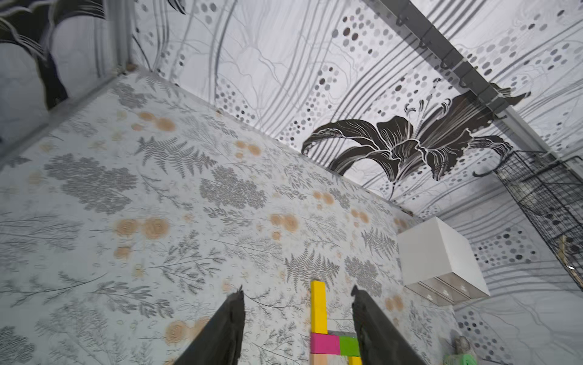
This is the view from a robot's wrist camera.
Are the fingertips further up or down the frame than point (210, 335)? Up.
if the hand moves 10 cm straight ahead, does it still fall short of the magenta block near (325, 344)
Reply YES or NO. YES.
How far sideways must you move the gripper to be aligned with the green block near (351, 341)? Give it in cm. 2.0 cm to the right.
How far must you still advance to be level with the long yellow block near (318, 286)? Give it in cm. 24.3 cm.
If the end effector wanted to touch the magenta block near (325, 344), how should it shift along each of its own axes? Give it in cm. 5.9 cm to the right, 34.9 cm down, 16.0 cm forward.
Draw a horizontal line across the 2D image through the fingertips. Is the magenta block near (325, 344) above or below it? Below.
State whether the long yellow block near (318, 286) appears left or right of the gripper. Right.
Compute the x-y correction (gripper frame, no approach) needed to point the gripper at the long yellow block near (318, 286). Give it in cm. 5.4 cm to the right, 30.3 cm down.
